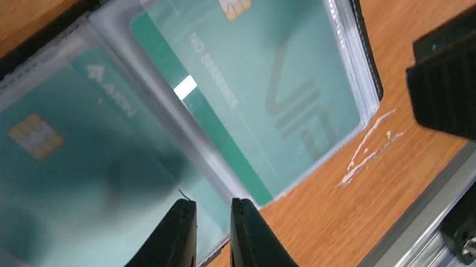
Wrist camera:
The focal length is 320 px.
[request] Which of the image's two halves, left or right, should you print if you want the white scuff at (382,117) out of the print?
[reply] left
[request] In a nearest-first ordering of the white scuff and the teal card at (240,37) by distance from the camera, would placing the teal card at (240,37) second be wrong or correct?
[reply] wrong
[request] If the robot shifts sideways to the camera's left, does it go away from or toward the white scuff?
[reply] away from
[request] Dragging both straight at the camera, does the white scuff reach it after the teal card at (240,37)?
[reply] yes
